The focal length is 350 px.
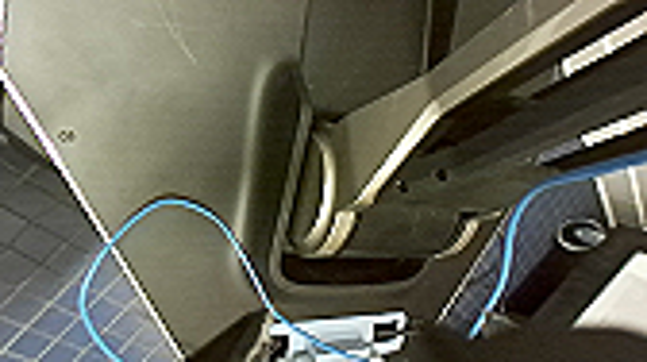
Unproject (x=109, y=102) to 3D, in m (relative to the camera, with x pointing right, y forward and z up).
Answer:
(-0.165, 0.270, 0.069)

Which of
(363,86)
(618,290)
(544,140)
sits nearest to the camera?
(544,140)

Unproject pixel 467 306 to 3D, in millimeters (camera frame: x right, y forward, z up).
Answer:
(460, 1058, -361)

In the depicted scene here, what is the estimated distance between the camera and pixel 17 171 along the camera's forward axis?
0.502 metres

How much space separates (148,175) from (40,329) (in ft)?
1.586

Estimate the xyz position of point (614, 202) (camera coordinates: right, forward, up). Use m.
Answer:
(1.041, 1.204, -0.045)

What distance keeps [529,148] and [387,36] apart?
291 mm

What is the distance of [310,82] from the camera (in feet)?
1.225

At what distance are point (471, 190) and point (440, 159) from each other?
1.75 inches

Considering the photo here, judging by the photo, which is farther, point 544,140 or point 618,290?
point 618,290

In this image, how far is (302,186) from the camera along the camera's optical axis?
315mm

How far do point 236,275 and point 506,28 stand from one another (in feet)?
0.968

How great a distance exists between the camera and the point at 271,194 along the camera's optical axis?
1.055 ft

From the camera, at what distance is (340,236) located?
28.4cm

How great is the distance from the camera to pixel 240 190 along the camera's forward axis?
12.95 inches

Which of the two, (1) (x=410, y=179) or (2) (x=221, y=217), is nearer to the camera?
(1) (x=410, y=179)

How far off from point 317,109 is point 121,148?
19.7 cm

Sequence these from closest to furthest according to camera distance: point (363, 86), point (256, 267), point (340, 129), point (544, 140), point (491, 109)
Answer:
point (544, 140)
point (491, 109)
point (340, 129)
point (256, 267)
point (363, 86)

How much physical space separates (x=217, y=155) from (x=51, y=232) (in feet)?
1.352

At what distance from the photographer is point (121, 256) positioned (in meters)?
0.287

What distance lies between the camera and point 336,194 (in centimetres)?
27.5

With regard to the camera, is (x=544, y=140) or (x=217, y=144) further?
(x=217, y=144)

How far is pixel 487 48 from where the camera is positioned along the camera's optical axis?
0.191 meters
